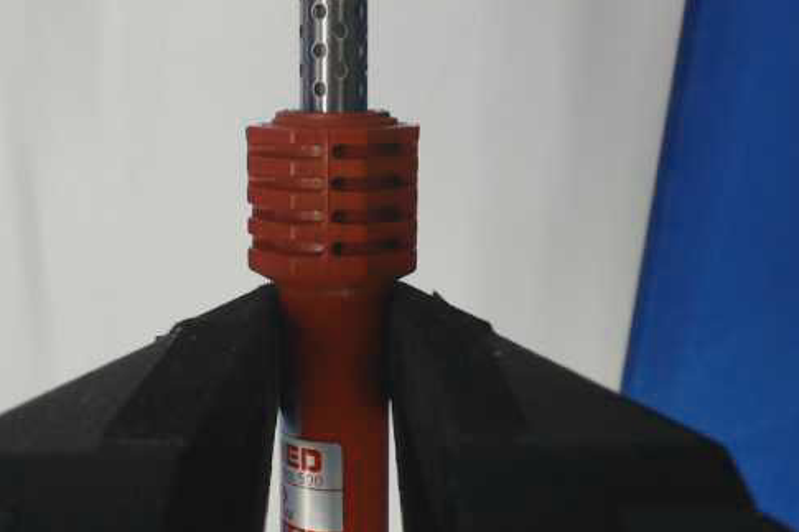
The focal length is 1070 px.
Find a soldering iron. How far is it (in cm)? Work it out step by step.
Location: (333, 399)
Edge pixels: (251, 241), (415, 241)
Span in the image = 415 - 251 = 164 px
Real span ≈ 2.4 cm
Distance from the camera = focal length * real span / span in the image = 1070 * 2.4 / 164 = 15.7 cm
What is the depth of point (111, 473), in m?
0.078
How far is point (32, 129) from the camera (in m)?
0.266
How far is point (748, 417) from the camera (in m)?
0.344
